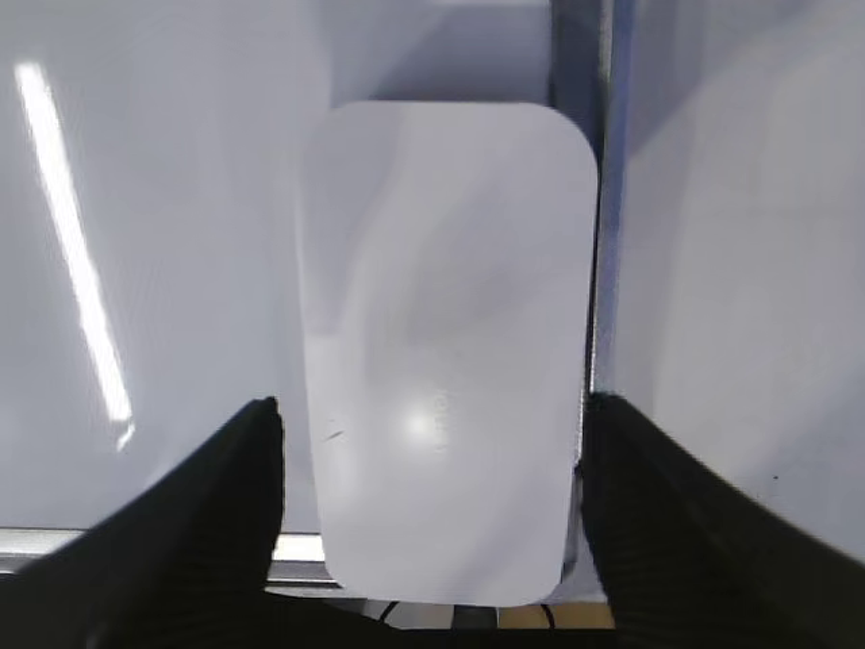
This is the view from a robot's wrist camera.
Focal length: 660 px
Operator: Ignore everything else; how wide is the eraser? [meters] Just the number.
Robot: 0.065
Operator: What's the camera depth reading for the eraser? [meters] Just the number.
Robot: 0.152
